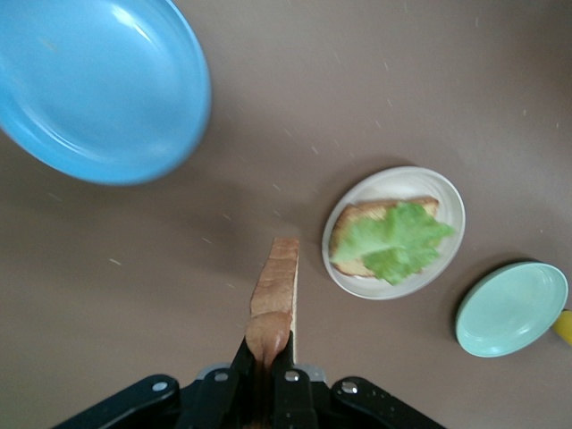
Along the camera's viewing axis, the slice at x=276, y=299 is 15 centimeters out.
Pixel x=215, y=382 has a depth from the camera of 11 centimeters.
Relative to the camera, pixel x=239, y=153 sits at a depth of 40 centimeters.
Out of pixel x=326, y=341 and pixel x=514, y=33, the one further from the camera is pixel x=326, y=341.
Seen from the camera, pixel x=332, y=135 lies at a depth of 41 centimeters.
